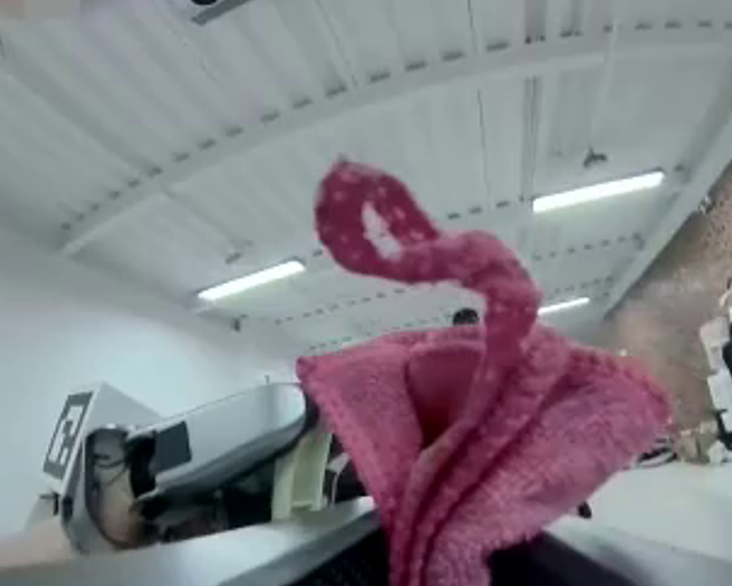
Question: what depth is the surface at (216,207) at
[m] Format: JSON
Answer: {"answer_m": 3.06}

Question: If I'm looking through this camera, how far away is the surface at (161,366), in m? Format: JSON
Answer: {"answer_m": 3.79}

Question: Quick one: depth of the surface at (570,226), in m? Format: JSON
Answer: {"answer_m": 3.81}

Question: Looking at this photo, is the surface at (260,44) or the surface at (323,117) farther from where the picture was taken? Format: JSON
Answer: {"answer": "surface at (323,117)"}

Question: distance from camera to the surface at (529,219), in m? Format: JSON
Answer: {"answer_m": 3.37}

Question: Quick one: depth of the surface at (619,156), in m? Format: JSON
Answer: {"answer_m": 2.74}

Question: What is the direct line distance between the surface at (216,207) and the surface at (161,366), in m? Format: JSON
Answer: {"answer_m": 1.93}

